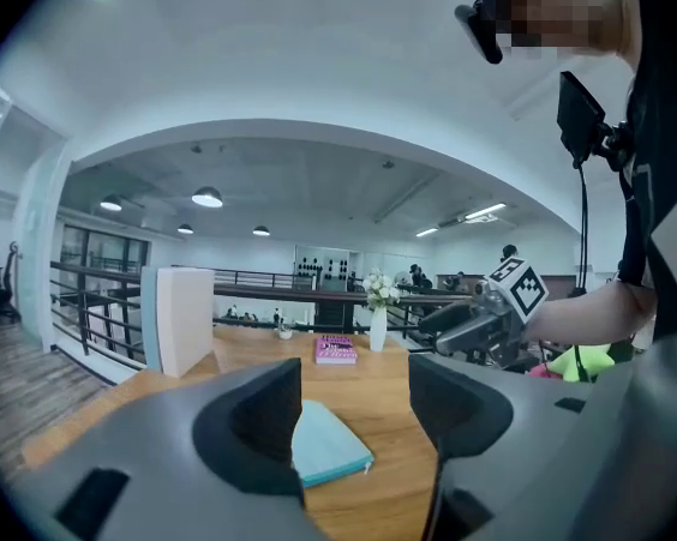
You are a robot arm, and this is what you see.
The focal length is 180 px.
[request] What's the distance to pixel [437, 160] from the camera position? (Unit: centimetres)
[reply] 124.9 centimetres
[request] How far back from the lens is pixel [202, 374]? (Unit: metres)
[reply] 0.454 metres
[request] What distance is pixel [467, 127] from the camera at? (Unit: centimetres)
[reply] 123.9 centimetres
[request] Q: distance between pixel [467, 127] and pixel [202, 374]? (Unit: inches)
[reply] 99.2 inches
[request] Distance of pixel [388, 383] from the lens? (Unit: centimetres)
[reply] 53.2 centimetres
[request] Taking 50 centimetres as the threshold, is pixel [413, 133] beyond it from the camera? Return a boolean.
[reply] true
